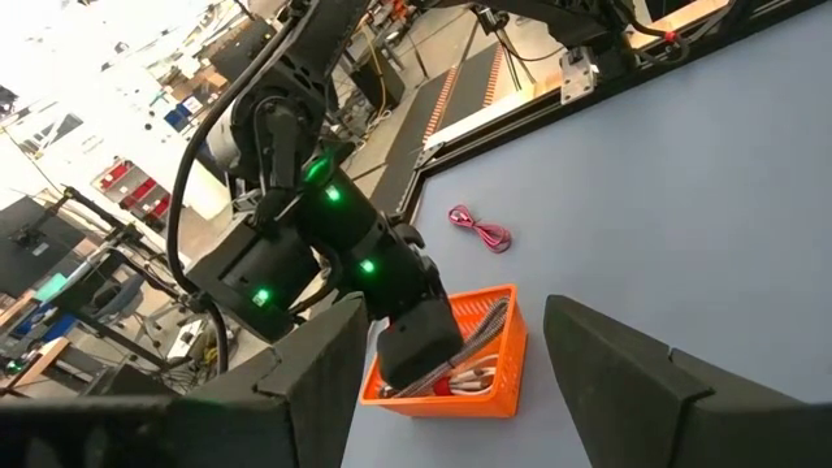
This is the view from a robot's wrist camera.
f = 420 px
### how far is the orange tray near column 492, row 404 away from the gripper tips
278 mm

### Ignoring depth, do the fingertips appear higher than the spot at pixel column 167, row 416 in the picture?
yes

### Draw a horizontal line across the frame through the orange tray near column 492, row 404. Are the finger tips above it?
yes

